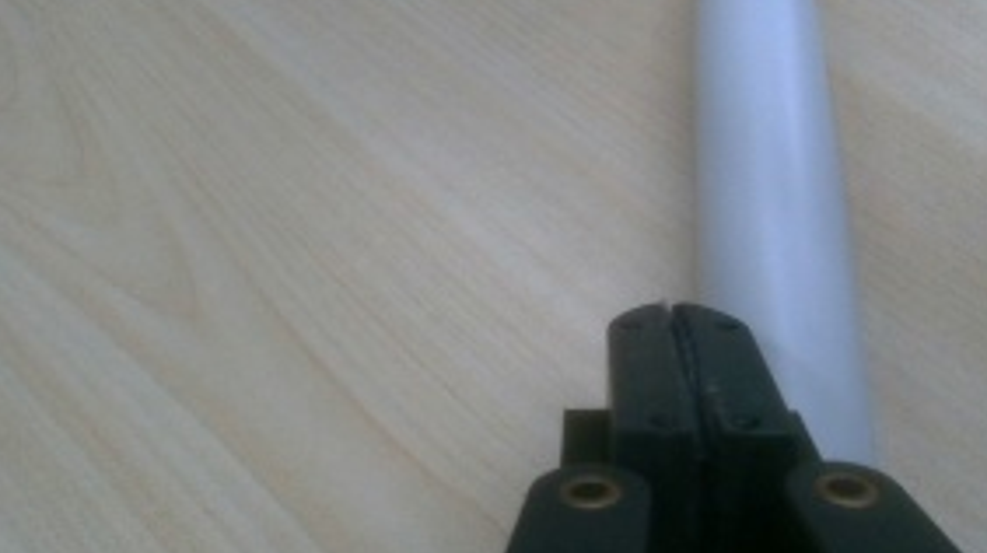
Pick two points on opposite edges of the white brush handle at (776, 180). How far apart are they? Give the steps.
True size: about 2.6 cm
Edge pixels: (700, 189), (839, 173)
Size in pixels = sqrt((839 - 700)^2 + (189 - 173)^2) = 140 px
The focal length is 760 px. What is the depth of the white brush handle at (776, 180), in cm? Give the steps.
Distance = focal length * true size / size in pixels = 760 * 2.6 / 140 = 14.1 cm
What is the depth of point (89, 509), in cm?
13.1
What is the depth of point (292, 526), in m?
0.128
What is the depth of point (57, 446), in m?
0.136
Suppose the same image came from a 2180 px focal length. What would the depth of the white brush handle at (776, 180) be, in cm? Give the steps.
Distance = focal length * true size / size in pixels = 2180 * 2.6 / 140 = 40.5 cm
